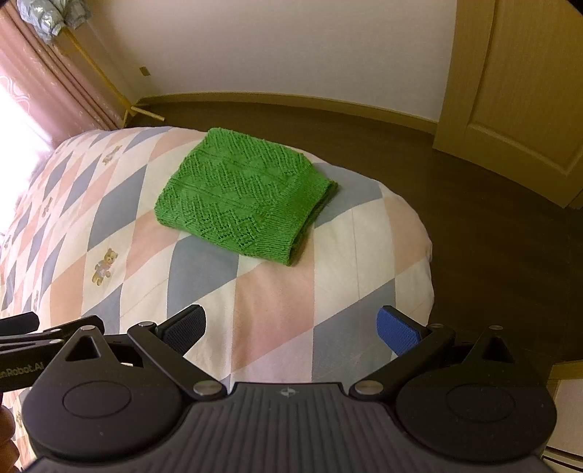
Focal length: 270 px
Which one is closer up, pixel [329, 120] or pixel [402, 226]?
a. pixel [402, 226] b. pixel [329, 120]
a. pixel [402, 226]
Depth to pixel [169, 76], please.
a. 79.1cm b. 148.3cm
b. 148.3cm
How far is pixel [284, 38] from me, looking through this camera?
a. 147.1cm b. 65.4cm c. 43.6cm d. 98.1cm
d. 98.1cm
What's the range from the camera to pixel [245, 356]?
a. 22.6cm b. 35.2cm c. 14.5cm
b. 35.2cm
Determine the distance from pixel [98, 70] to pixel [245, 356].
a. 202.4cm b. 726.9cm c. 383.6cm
a. 202.4cm
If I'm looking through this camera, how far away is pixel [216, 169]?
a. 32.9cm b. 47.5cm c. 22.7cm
b. 47.5cm
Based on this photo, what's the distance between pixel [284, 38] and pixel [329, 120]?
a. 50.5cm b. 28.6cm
a. 50.5cm
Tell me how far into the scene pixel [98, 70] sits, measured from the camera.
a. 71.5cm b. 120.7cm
b. 120.7cm
